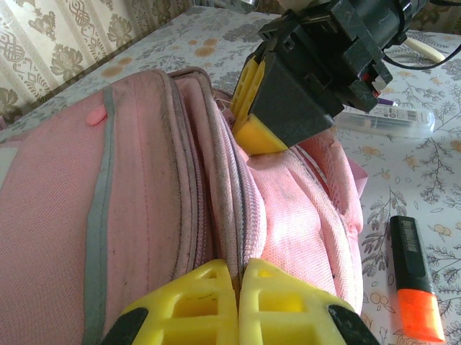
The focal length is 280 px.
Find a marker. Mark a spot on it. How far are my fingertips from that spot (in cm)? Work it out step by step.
Where the fingertips would meet: at (238, 275), depth ≈ 9.4 cm
Marker: at (421, 321), depth ≈ 20.5 cm
Ahead = object depth - fingertip depth = 20.5 - 9.4 = 11.1 cm
Right of the fingertips ≈ 13.8 cm
Down from the fingertips ≈ 7.6 cm
Straight-line distance = √(ahead² + right² + down²) = √(11.1² + 13.8² + 7.6²) = 19.3 cm
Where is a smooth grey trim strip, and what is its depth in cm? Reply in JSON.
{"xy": [95, 295], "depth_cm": 12.9}
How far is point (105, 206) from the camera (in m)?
0.152
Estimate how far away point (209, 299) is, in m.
0.072
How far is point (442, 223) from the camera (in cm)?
26.9
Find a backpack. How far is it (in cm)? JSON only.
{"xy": [133, 188], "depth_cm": 14.7}
